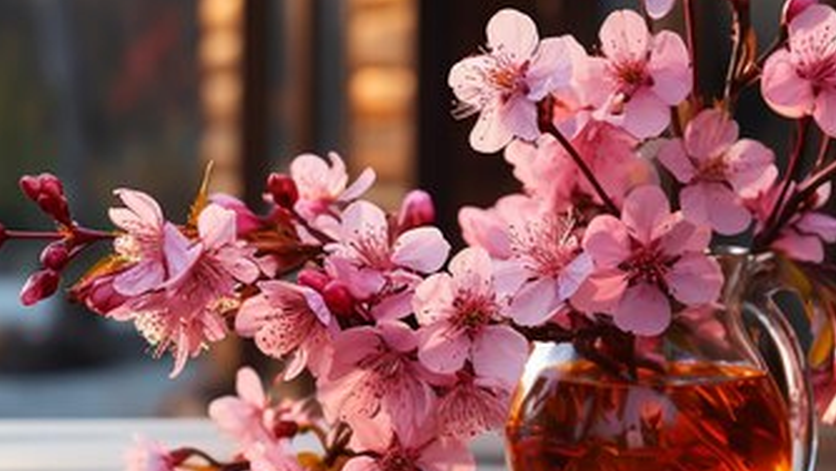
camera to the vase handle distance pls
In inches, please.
Around 33.4 inches
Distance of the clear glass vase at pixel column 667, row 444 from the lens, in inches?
Around 32.1 inches
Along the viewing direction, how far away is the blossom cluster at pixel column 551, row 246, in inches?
Around 31.5 inches
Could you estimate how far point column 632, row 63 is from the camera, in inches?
Around 31.8 inches
